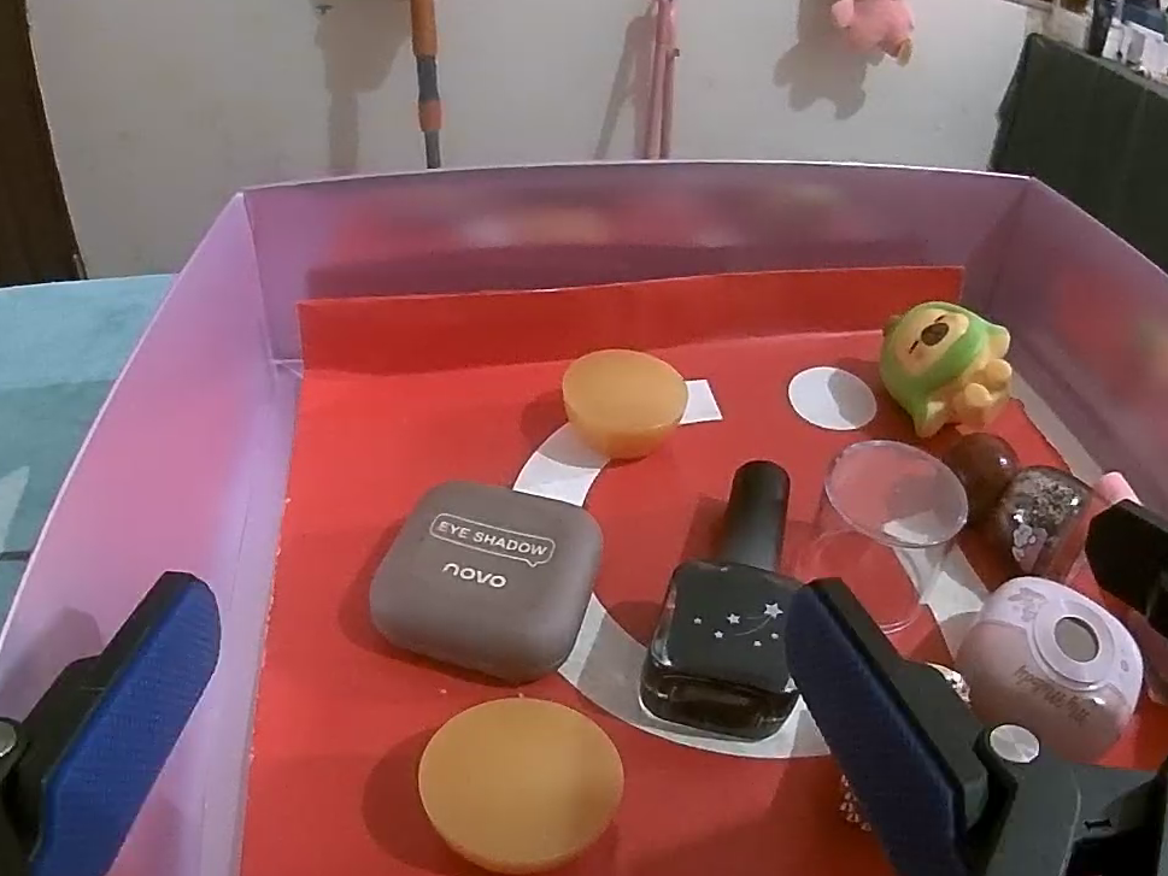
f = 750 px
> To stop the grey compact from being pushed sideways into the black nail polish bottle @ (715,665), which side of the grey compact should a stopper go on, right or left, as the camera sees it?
Right.
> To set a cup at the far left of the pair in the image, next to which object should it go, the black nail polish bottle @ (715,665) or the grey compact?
The grey compact.
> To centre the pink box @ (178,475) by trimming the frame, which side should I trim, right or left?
Right.
